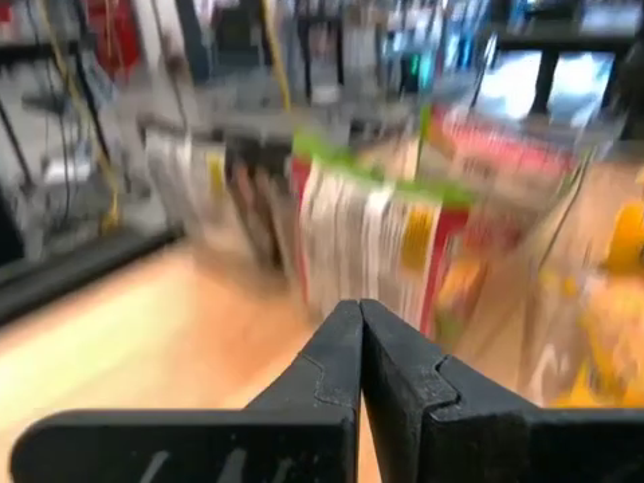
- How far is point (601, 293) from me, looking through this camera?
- 10.2 in.
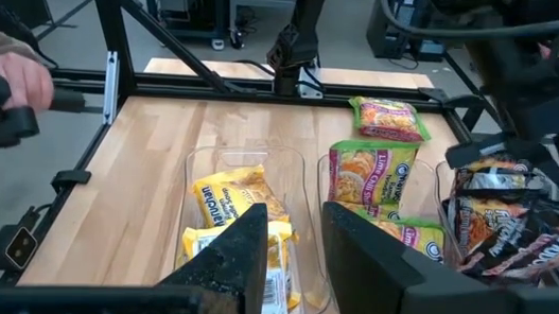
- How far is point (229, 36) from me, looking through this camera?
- 113.9 in.
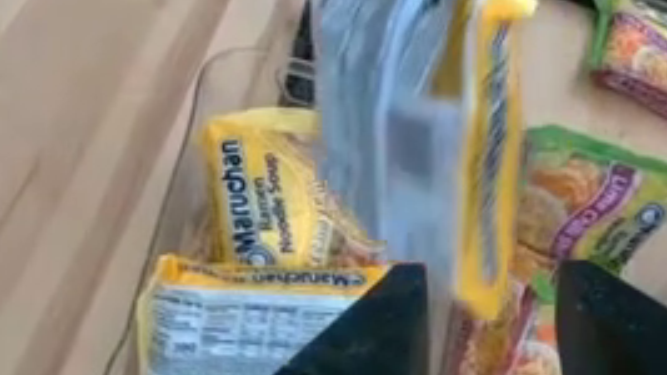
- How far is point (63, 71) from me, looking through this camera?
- 23.8 in.
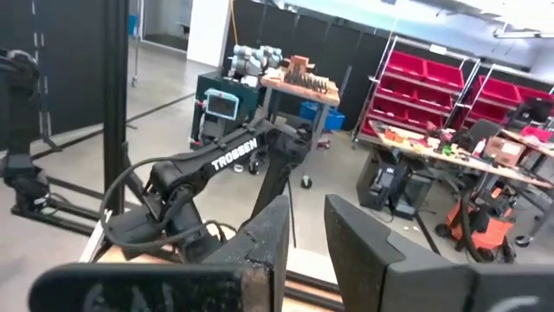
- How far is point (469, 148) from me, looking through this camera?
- 122.2 in.
